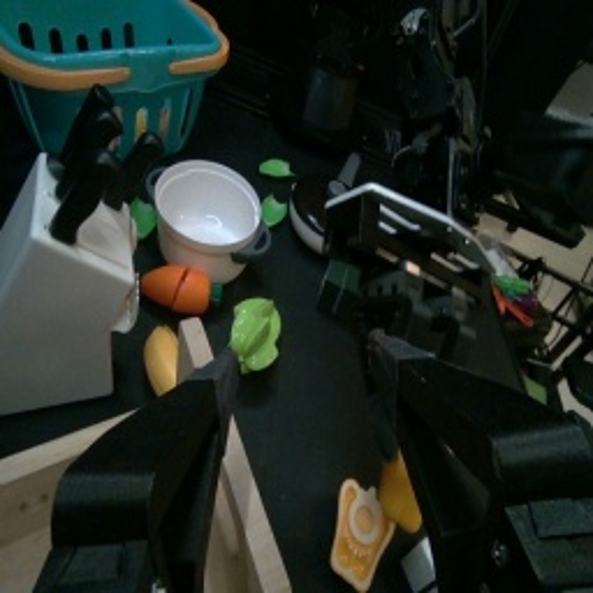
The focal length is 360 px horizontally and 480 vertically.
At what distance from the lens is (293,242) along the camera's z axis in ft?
1.550

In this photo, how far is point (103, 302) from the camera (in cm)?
23.1

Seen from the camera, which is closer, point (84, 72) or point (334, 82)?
point (84, 72)

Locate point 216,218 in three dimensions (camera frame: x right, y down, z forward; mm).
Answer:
(-97, -72, 434)

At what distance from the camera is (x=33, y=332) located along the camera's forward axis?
22.2 cm

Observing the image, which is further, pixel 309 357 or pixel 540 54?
pixel 540 54

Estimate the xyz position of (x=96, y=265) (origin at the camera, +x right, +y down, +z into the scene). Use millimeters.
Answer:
(-120, -15, 214)

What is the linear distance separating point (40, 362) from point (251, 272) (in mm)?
223

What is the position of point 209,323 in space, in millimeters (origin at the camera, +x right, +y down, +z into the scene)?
(-88, 18, 364)

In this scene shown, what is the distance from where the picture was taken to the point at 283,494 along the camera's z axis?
298 millimetres

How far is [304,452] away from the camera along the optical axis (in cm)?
32.3

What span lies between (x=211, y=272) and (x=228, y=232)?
0.079 metres

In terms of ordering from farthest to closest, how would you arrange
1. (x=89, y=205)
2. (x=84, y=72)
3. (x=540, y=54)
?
(x=540, y=54) → (x=84, y=72) → (x=89, y=205)

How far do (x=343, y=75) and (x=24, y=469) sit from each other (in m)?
0.581

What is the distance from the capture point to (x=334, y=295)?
0.406 meters

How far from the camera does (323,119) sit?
0.630 metres

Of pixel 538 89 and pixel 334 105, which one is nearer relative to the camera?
pixel 334 105

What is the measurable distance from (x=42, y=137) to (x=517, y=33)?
2.981 ft

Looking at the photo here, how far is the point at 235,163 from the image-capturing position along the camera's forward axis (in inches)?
21.18

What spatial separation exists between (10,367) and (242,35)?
0.678 m

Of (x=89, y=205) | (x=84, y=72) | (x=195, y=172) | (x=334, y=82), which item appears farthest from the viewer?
(x=334, y=82)

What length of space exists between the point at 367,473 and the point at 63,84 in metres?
0.373

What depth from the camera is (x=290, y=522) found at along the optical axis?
28.8 centimetres
